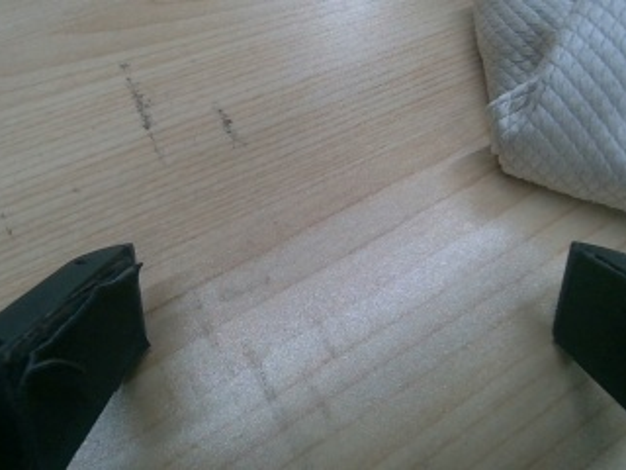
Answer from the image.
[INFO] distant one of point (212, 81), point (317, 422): Point (212, 81)
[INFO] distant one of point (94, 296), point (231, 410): Point (231, 410)
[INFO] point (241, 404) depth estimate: 9.1 cm
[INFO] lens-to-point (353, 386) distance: 9.3 cm
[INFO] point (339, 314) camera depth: 10.0 cm
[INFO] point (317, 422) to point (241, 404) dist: 1.7 cm
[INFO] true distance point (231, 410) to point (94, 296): 3.9 cm
